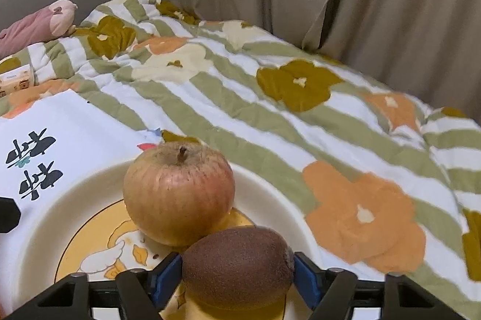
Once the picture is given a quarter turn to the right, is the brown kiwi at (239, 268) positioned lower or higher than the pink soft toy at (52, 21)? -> lower
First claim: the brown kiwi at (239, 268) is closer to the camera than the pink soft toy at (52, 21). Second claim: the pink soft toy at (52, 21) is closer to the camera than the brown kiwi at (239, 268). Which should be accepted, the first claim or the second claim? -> the first claim
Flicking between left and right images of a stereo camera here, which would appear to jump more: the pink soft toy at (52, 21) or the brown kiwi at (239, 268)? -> the brown kiwi
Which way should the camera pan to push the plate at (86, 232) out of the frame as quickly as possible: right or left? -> right
